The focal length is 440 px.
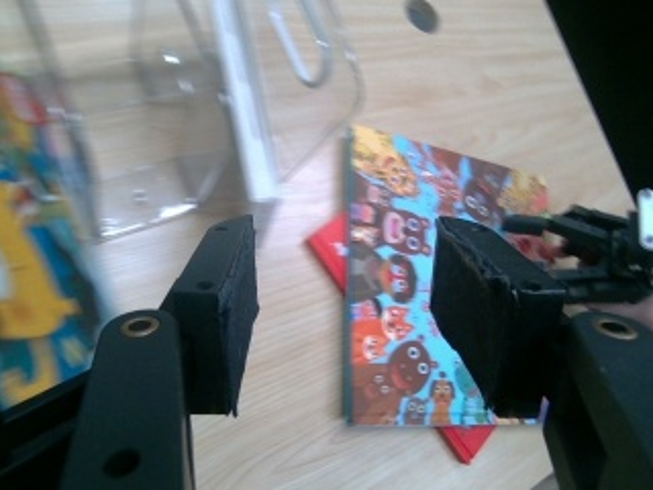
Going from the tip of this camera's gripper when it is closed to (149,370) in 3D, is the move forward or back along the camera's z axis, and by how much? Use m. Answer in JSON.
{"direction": "back", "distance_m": 0.052}

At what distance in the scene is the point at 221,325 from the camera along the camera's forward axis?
0.076m

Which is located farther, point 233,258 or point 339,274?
point 339,274

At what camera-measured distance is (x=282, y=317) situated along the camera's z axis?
36.3cm

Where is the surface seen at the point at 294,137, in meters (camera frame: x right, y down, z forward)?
(-0.023, -0.076, 0.313)

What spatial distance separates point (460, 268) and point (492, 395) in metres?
0.025

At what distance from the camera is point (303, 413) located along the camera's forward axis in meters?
0.351

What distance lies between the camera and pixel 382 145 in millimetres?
429

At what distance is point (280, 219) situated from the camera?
1.262 ft

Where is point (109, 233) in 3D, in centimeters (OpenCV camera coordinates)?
(-16.1, -0.8, 31.9)

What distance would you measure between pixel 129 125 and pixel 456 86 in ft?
1.222

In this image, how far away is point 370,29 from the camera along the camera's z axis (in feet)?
1.616

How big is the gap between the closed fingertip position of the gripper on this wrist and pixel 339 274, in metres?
0.275

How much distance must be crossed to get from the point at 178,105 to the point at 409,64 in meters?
0.271

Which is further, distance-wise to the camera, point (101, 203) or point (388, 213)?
point (388, 213)

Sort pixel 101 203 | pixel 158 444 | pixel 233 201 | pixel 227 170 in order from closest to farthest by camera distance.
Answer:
pixel 158 444, pixel 227 170, pixel 101 203, pixel 233 201

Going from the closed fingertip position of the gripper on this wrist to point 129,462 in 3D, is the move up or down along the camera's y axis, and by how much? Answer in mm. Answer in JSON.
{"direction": "down", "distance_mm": 22}

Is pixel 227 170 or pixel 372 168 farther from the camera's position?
pixel 372 168

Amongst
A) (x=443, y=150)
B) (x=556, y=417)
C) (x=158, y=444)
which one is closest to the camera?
(x=158, y=444)

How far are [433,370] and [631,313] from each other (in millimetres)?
187

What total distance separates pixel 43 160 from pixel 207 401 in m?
0.273

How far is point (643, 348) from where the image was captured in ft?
0.218

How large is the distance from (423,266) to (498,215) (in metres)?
0.123

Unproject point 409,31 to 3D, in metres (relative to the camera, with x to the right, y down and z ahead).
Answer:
(0.096, -0.248, 0.520)

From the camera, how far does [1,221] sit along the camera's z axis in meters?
0.202

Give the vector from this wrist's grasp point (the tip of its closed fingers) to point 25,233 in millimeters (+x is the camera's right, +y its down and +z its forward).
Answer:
(-159, -8, 107)

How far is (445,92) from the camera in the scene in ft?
1.705
